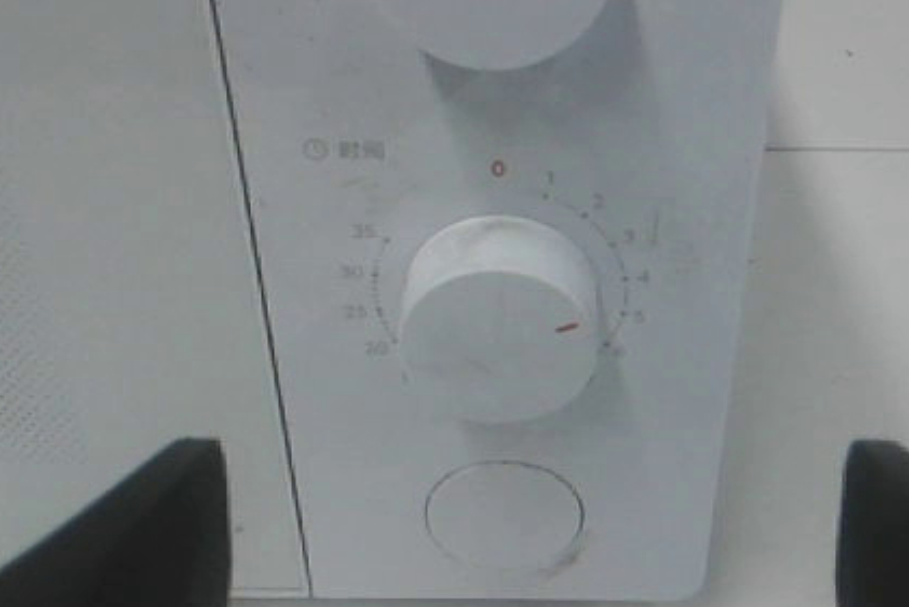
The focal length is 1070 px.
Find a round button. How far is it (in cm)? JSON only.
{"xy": [497, 513], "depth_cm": 25.1}
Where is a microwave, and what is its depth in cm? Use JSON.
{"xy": [309, 100], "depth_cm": 19.5}
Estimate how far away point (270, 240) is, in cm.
21.2
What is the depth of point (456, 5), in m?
0.17
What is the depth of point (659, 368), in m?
0.23
